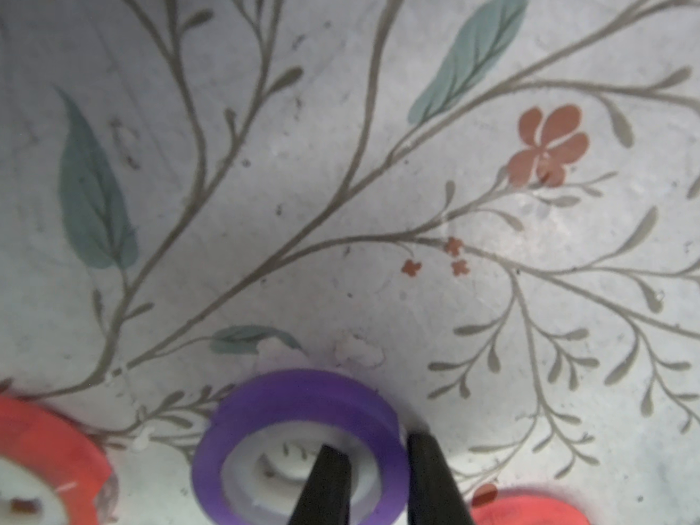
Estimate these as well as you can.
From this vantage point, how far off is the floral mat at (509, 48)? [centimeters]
That's 5.8 centimeters.
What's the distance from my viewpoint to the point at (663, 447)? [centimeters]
8.9 centimeters from the camera.
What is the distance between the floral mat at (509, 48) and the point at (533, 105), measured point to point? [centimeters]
Best guess: 1.0 centimeters.
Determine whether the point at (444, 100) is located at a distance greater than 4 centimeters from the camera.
yes
